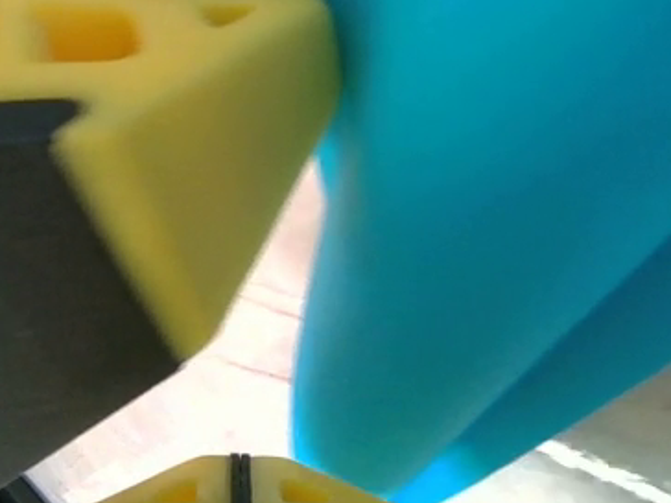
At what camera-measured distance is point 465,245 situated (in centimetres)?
8.3

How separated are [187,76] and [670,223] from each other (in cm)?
4.5

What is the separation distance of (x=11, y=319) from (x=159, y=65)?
28 millimetres

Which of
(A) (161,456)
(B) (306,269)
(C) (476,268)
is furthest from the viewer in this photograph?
(A) (161,456)

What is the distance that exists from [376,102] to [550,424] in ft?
0.140

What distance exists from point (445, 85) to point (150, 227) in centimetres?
3.4

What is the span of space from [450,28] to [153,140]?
0.033m

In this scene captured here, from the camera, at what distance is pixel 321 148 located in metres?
0.096

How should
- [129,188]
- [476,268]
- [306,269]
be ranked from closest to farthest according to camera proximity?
[129,188], [476,268], [306,269]

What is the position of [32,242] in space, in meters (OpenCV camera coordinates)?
(-0.026, -0.001, 0.060)

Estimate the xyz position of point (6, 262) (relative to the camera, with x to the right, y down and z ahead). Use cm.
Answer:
(-2.9, 0.1, 6.0)

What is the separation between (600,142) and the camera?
0.226ft

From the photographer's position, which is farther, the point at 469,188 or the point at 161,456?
the point at 161,456

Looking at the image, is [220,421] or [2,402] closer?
[2,402]

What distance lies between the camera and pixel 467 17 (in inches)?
2.83

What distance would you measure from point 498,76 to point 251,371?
3.43 inches

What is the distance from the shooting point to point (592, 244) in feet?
0.244

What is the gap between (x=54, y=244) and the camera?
0.199ft

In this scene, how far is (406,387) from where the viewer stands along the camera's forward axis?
0.097m

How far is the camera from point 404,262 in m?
0.089

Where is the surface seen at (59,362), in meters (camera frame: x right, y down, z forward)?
(-0.028, 0.011, 0.072)

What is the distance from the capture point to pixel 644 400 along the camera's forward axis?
0.083 m
